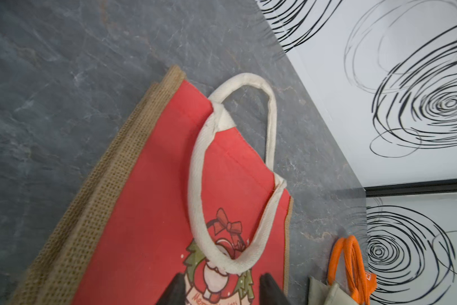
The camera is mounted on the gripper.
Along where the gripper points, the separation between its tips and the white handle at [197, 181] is 9.1 centimetres.
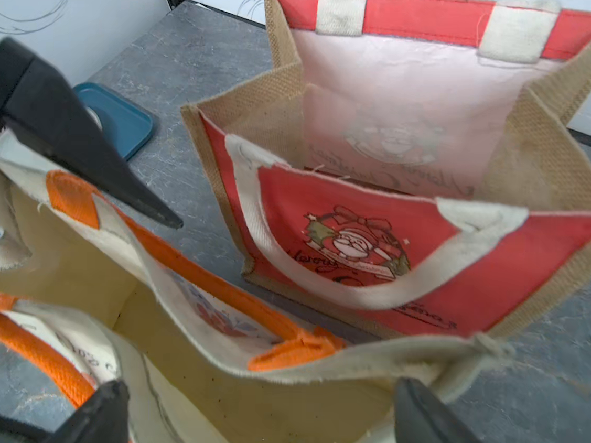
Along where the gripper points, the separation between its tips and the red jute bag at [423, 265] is 11.8 centimetres.
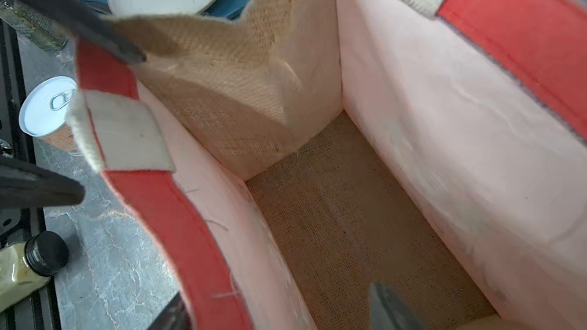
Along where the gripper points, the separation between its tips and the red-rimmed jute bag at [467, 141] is 8.2 centimetres.
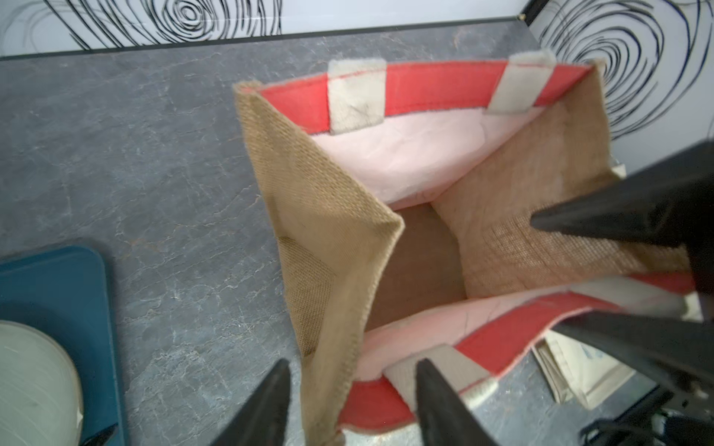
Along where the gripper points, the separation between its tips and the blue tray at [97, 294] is 15.0 centimetres.
